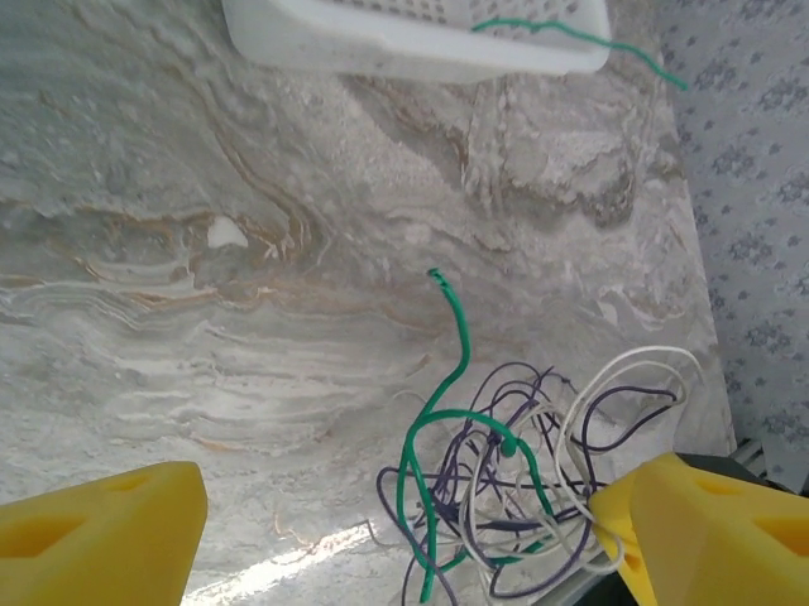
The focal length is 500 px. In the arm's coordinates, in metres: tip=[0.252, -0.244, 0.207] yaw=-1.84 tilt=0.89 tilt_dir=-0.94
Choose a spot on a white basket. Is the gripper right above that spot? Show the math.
White basket: pixel (395, 38)
Spot straight below the gripper: (183, 439)
Offset right in the picture ≈ 0.050 m
Offset up in the picture ≈ 0.178 m
Picture right, in the arm's axes = (cos(yaw), sin(yaw)) = (cos(-1.84), sin(-1.84)) = (-0.266, -0.964)
Picture up, in the arm's axes = (-sin(yaw), cos(yaw)) = (0.964, -0.266)
Move = offset right × picture right + offset up × picture up = 0.050 × (-0.266, -0.964) + 0.178 × (0.964, -0.266) = (0.158, -0.096) m
Target = tip + move = (0.252, -0.244) + (0.158, -0.096) = (0.410, -0.340) m
Distance to move = √(0.158² + (-0.096)²) = 0.185 m
Lined up (within 0.02 m)? 0.185 ≥ 0.02, so no
